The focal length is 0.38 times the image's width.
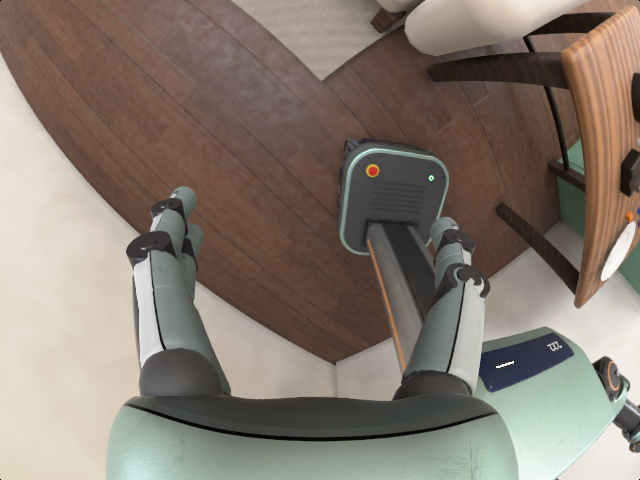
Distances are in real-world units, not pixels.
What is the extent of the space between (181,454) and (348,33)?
43.95 inches

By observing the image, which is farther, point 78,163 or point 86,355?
point 78,163

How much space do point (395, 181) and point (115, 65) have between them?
1.51m

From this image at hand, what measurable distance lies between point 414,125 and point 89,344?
180.0 centimetres

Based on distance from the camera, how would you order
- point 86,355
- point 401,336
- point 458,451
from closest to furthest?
1. point 458,451
2. point 401,336
3. point 86,355

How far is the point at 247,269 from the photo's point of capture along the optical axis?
4.557 feet

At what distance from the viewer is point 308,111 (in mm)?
923

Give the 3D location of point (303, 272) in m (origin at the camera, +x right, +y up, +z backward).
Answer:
(-0.097, -0.191, -1.403)

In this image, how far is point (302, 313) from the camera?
5.281ft

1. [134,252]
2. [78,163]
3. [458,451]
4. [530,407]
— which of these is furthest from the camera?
[78,163]

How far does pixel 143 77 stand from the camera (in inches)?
29.65

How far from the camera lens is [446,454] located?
22 millimetres

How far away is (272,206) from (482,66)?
105.9 cm

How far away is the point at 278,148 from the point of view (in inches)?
39.79

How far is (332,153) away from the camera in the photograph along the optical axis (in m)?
1.03

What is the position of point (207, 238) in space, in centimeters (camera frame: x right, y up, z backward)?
(-63.9, 0.9, -126.5)

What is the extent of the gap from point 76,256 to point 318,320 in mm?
1603

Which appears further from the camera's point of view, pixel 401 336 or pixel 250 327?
pixel 250 327

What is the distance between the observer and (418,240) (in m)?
0.84

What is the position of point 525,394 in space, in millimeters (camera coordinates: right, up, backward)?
(259, -195, -178)

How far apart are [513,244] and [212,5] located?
2229mm

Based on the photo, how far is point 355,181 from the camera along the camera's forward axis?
0.84 metres
